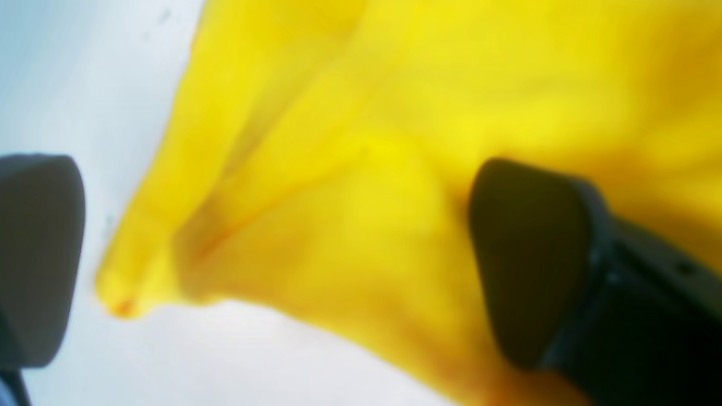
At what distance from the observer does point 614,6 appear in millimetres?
165

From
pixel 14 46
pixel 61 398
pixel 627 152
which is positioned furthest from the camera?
pixel 14 46

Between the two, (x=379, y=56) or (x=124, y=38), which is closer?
(x=379, y=56)

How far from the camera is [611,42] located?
0.165 metres

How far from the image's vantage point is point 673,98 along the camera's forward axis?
0.159 metres

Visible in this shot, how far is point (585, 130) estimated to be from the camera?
0.162m

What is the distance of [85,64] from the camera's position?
279 millimetres

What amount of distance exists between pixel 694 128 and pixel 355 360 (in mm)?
122

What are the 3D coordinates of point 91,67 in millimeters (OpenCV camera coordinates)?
(-157, -80, 276)

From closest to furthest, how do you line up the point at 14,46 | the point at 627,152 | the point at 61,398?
the point at 627,152 < the point at 61,398 < the point at 14,46

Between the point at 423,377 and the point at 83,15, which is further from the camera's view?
the point at 83,15

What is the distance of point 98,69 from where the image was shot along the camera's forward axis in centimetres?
27.3

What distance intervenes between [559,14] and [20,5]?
34.3 centimetres

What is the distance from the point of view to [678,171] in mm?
152

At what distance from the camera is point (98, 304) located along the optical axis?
0.230 m

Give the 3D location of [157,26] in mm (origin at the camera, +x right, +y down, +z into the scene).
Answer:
(-110, -96, 262)

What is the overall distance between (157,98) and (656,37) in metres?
0.207

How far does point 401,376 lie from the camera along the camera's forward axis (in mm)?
173

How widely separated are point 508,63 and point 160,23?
0.616 feet

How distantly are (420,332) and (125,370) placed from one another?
0.457ft

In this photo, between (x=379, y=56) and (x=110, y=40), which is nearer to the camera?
(x=379, y=56)

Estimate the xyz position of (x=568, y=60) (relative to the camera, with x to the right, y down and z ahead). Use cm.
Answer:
(6.1, -4.3, 16.7)

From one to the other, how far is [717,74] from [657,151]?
25mm
